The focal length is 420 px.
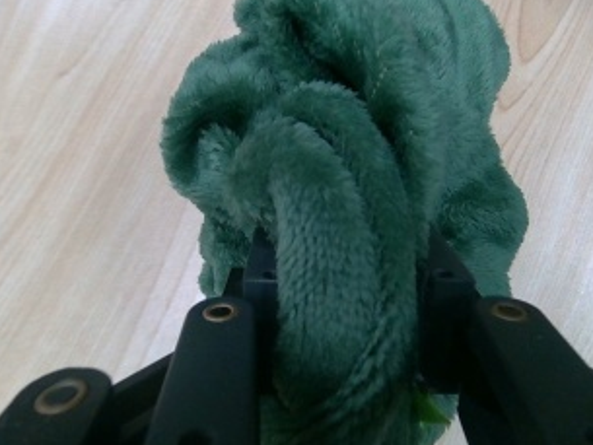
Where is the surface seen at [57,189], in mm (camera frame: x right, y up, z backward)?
(-126, 17, -221)

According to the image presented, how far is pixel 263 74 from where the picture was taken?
3.36 inches

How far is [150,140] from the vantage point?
8.72 inches

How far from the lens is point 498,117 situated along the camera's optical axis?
0.689 feet

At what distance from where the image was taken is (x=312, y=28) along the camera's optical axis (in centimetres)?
8.2

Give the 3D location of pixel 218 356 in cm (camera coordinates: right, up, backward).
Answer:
(-1.1, -1.9, -6.1)

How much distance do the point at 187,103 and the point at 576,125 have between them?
7.94 inches

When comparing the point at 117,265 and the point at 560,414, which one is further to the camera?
the point at 117,265

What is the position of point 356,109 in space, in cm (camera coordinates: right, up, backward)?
(1.1, 2.0, -7.5)

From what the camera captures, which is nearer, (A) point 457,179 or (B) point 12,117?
(A) point 457,179

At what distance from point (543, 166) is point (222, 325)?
0.197 metres

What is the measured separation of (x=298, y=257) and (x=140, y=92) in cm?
19.4

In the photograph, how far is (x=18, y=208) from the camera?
0.221 m

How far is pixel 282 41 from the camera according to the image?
0.278 ft

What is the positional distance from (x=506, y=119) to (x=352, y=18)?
16.3 centimetres

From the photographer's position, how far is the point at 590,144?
0.674 ft

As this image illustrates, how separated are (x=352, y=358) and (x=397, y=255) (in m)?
0.018

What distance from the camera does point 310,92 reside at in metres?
0.078

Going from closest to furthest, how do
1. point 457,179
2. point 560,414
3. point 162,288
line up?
point 560,414, point 457,179, point 162,288

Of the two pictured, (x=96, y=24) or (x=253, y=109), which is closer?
(x=253, y=109)

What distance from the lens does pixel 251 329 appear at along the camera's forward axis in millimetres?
67

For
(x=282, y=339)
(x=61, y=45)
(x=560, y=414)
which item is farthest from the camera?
(x=61, y=45)

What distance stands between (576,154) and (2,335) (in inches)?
11.84
